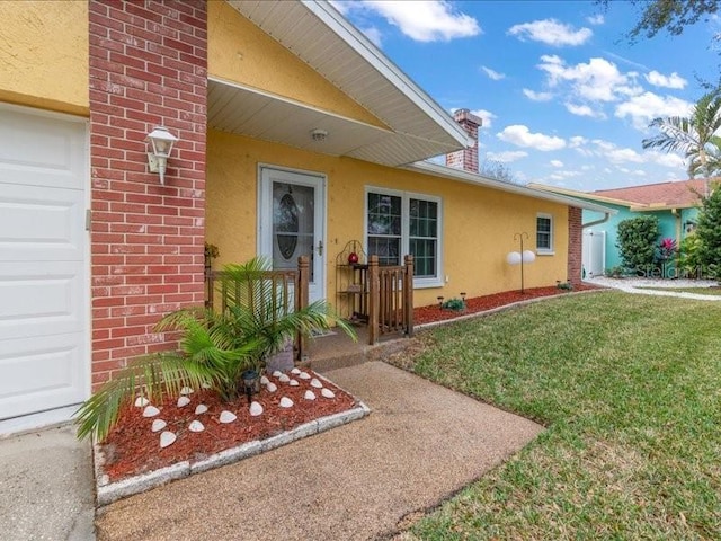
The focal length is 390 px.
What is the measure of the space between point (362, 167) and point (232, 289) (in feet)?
11.2

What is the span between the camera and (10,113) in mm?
2693

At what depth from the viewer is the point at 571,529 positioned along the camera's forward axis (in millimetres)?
1890

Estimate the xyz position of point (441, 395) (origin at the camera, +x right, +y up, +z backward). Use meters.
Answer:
(0.76, -1.17, -3.64)

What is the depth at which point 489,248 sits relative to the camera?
8.34 metres

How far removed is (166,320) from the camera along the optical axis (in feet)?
9.77

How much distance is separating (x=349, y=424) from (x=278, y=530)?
45.5 inches

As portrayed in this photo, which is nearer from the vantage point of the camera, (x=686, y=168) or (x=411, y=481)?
(x=411, y=481)

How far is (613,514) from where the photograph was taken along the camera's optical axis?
77.9 inches

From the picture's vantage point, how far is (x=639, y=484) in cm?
220

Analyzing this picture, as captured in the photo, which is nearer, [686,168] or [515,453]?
[515,453]

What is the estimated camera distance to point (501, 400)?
11.3ft

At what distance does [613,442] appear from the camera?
8.69ft

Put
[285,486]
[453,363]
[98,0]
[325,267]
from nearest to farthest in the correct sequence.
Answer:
[285,486], [98,0], [453,363], [325,267]

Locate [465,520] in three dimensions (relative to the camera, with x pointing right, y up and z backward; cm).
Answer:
(53, -126, -196)

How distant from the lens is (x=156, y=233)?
3.00 meters

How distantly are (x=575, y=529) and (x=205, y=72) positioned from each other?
154 inches

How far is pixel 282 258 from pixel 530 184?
13609mm

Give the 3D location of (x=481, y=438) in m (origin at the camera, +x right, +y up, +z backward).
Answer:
(0.88, -1.22, -2.81)

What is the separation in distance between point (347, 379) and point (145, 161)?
8.70ft

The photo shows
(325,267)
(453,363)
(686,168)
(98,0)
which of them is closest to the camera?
(98,0)

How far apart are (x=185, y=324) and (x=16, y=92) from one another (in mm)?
1838
